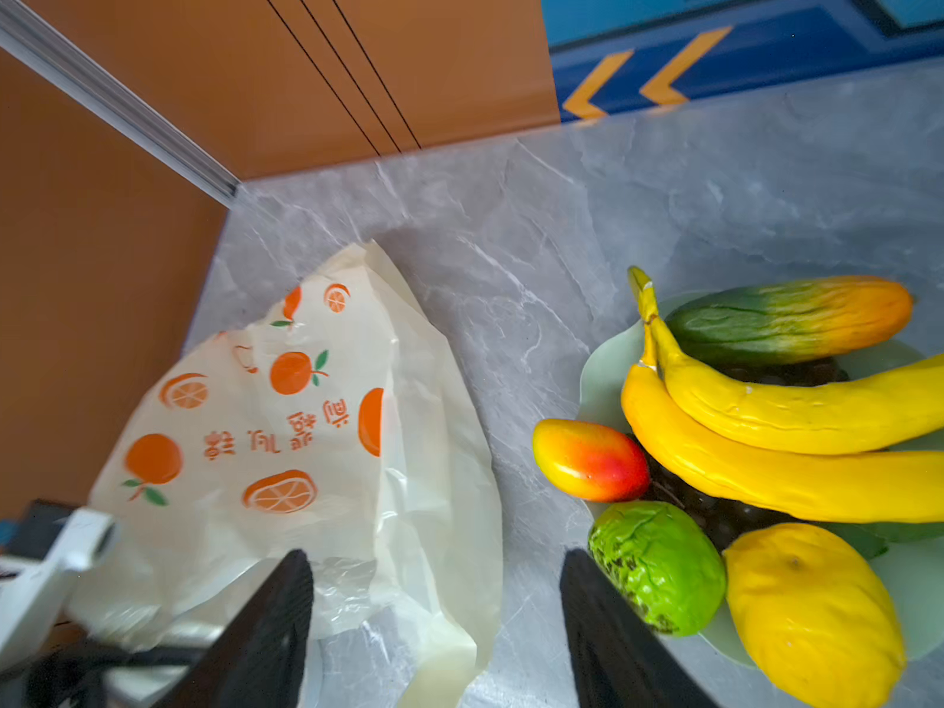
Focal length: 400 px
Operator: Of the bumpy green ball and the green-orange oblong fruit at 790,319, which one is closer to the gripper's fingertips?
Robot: The bumpy green ball
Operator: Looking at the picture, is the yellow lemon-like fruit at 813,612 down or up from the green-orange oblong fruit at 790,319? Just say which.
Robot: Down
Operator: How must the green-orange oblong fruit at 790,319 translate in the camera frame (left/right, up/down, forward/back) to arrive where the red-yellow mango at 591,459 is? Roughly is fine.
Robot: 4 in to the left, then 3 in down, then 1 in forward
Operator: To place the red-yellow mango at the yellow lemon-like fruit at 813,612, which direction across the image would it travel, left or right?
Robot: Right
